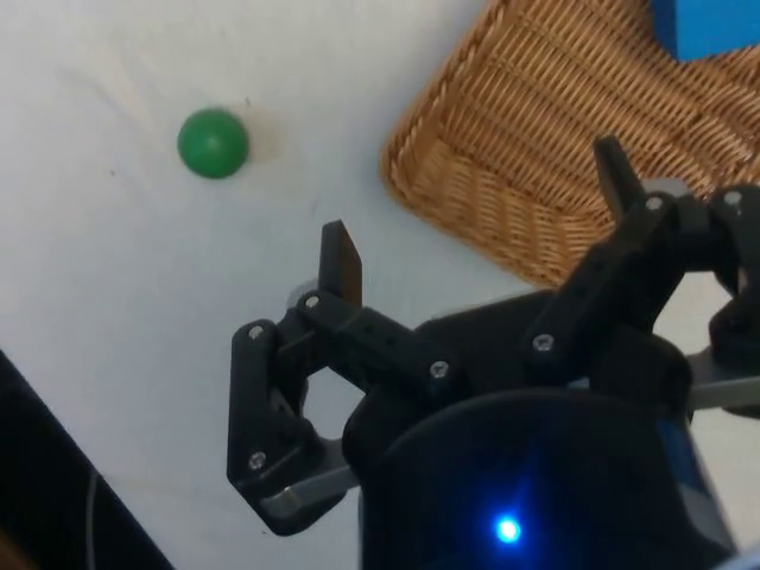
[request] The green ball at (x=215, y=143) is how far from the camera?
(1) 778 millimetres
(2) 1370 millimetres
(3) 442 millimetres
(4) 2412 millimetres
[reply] 3
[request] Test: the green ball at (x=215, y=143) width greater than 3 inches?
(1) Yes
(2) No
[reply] 2
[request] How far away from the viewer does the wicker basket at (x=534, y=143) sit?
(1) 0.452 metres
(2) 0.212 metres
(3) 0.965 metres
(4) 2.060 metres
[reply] 1
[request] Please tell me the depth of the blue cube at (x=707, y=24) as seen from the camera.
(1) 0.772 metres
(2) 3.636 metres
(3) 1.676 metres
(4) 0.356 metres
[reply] 4
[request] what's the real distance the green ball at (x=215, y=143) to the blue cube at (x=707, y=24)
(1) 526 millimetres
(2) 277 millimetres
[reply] 2
